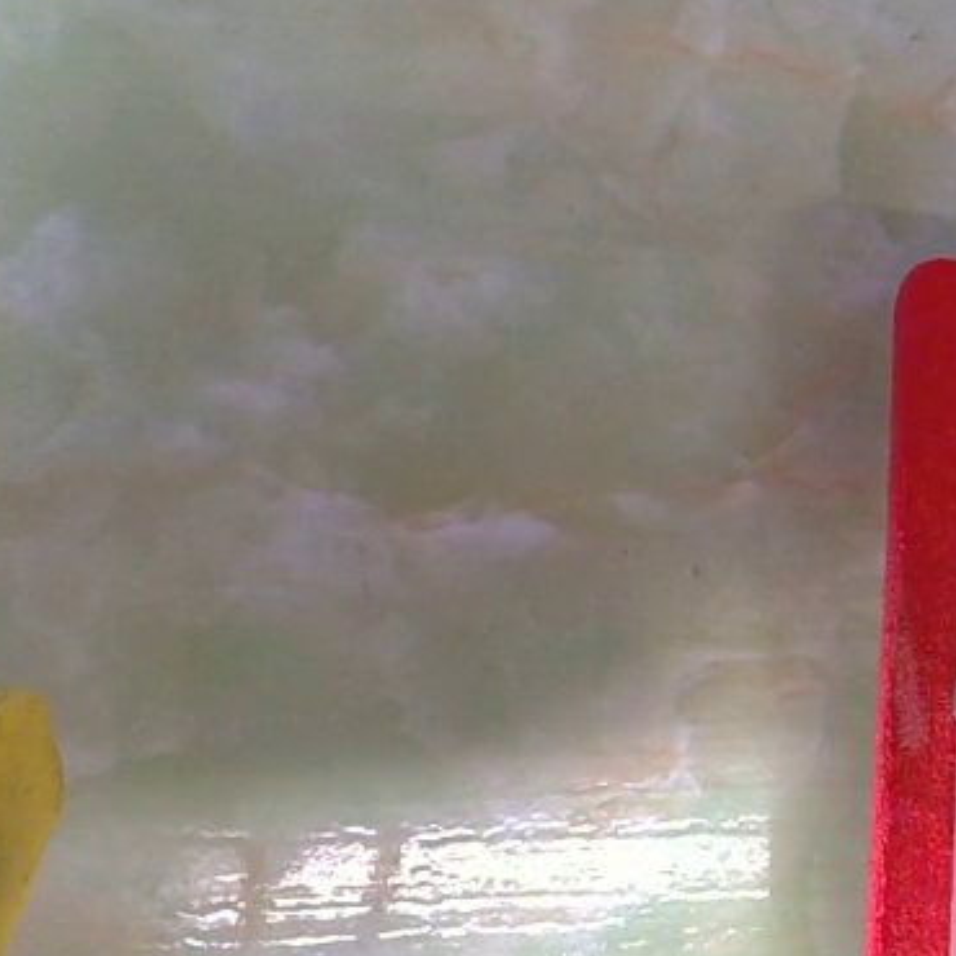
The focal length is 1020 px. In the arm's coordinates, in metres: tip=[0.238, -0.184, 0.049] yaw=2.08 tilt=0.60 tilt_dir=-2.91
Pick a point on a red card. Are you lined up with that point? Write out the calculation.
Red card: pixel (949, 301)
Where the gripper would land if lowered vertically: (504, 609)
Gap right in the image ~ 0.061 m
Gap up in the image ~ 0.042 m
Image right, in the arm's axes = (cos(yaw), sin(yaw)) = (cos(2.08), sin(2.08)) = (-0.487, 0.873)
Image up, in the arm's axes = (-sin(yaw), cos(yaw)) = (-0.873, -0.487)
Move = gap right * image right + gap up * image up = 0.061 * (-0.487, 0.873) + 0.042 * (-0.873, -0.487) = (-0.066, 0.033) m
New position = tip + move = (0.238, -0.184) + (-0.066, 0.033) = (0.172, -0.151) m
Length of the move = sqrt((-0.066)**2 + 0.033**2) = 0.074 m
Lined up (within 0.02 m)? 0.074 >= 0.02, so no
